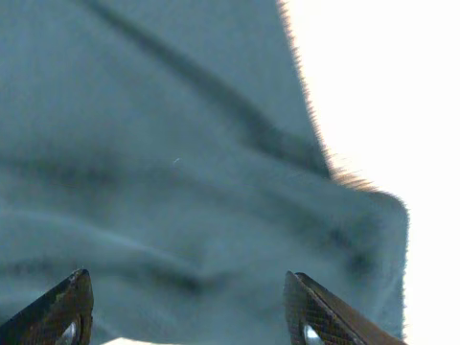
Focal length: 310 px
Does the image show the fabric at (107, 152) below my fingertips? no
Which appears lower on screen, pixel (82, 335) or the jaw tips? pixel (82, 335)
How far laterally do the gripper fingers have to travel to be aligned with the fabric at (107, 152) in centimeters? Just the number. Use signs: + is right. -5.2
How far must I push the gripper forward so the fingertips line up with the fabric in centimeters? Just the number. 9.7
